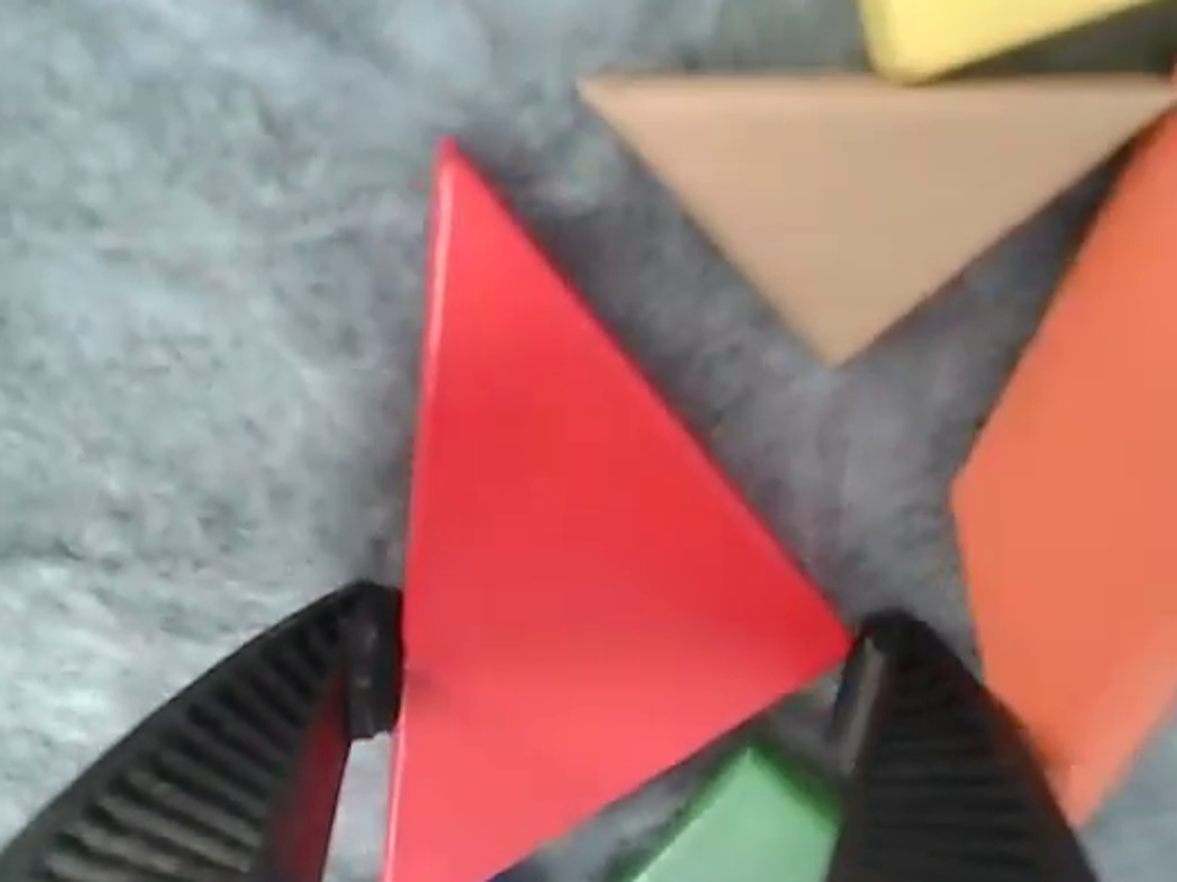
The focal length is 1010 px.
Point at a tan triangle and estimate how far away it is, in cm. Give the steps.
Pixel: (865, 181)
Edge pixels: (879, 77), (879, 334)
Size in pixels = 334 - 77 = 257 px
Actual size: about 2.2 cm
Distance from the camera = focal length * actual size / size in pixels = 1010 * 2.2 / 257 = 8.6 cm
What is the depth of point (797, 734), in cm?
12.5
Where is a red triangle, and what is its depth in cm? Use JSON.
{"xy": [572, 579], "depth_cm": 10.8}
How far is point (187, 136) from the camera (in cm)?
9.5
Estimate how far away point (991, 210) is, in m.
0.088
